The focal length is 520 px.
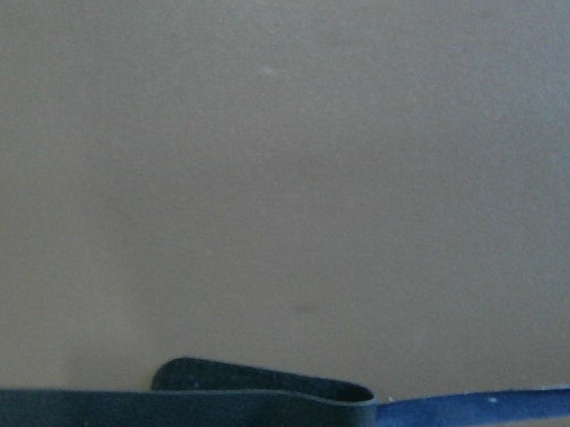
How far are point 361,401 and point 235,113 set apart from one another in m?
0.094

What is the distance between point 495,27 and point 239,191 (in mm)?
90

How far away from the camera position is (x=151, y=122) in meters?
0.159

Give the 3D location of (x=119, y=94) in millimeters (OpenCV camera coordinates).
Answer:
(-51, -36, 159)

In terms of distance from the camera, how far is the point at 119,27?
0.522 ft

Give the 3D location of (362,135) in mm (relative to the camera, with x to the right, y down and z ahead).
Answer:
(23, -23, 156)

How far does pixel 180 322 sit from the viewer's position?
158 mm

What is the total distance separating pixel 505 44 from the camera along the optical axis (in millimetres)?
153

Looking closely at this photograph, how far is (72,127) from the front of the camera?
0.160 meters

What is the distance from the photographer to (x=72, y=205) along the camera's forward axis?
16.0 cm

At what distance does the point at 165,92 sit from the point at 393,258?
8.6 centimetres

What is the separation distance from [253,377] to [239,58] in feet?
0.317

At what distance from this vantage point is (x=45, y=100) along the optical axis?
6.32 inches

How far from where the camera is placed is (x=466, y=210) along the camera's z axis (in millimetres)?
154

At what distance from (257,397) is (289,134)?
77mm

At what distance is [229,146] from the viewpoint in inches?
6.21

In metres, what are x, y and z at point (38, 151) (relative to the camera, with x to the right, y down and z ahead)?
(-0.076, -0.019, 0.161)

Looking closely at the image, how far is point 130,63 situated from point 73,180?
0.040 metres
